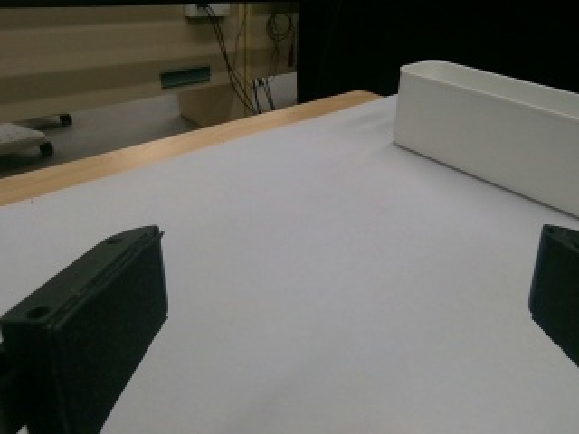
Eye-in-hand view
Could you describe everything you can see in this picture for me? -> Two dark gripper fingers reach in from the left and right over a pale surface with a wooden edge, and a long white open-topped container sits at the upper right. In the background there are hanging cables, a beige wall or panel, a grey floor and some casters, with a dark area behind the container.
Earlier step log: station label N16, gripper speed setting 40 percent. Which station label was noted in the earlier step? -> N16
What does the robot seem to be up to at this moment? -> Unclear; its open gripper is holding nothing
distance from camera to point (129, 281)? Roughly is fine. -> 3 inches
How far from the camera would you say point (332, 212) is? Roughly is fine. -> 15 inches
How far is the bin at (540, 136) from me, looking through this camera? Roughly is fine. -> 15 inches
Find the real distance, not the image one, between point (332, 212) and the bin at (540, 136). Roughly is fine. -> 9 inches
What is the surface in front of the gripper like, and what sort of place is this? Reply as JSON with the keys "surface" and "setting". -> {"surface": "smooth white or pale grey top with a light wooden edge", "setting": "indoor room, possibly a lab or workshop"}
